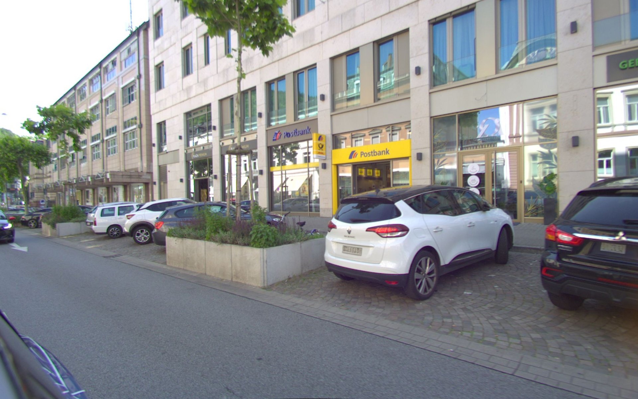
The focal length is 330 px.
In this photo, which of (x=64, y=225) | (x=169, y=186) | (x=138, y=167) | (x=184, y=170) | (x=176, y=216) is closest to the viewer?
(x=176, y=216)

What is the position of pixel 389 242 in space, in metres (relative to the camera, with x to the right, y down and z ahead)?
(1.06, 0.60, 4.65)

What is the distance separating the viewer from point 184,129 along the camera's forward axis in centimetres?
2590

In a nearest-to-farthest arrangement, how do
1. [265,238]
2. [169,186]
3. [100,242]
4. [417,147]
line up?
1. [265,238]
2. [417,147]
3. [100,242]
4. [169,186]

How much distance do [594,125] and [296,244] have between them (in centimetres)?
951

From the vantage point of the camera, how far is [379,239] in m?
4.73

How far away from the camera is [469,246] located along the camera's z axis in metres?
5.49

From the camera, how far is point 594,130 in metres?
9.59

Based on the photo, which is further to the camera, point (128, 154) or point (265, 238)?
point (128, 154)

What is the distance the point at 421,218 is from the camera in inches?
194

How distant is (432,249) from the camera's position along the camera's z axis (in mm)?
5087

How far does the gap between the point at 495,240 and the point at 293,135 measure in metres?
13.2

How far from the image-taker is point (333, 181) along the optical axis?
16.1 metres

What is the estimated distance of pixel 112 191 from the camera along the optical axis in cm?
3755

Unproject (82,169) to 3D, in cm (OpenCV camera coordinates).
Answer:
(-3058, -371, 4372)

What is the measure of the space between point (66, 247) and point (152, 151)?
62.1 ft

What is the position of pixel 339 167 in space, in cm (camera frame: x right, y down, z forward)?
(123, -148, 1633)

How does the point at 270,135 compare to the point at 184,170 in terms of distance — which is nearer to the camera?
the point at 270,135

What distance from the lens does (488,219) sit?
597 cm

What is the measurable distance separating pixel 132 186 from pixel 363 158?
27954 millimetres

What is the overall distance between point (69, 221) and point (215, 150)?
9254 millimetres

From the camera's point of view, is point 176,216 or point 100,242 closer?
point 176,216

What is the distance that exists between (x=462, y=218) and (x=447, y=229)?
555 mm
